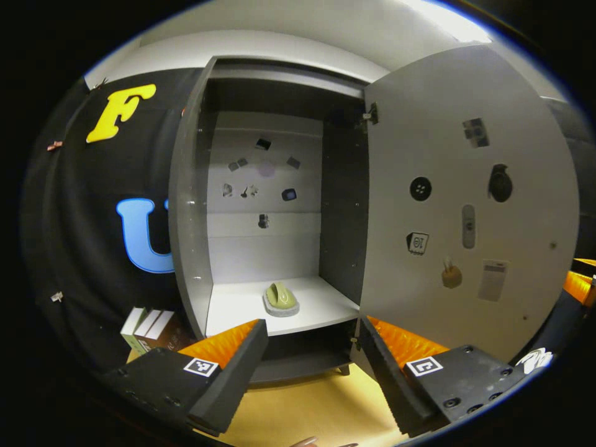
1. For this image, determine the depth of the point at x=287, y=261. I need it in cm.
Somewhere near 65.1 centimeters.
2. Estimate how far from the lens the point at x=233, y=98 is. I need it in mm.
Depth: 409 millimeters.
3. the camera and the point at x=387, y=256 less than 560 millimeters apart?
Yes
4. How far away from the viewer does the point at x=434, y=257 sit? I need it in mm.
The camera is 234 millimeters from the point at x=434, y=257.
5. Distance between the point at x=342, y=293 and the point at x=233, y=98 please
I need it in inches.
Close to 26.9 inches.
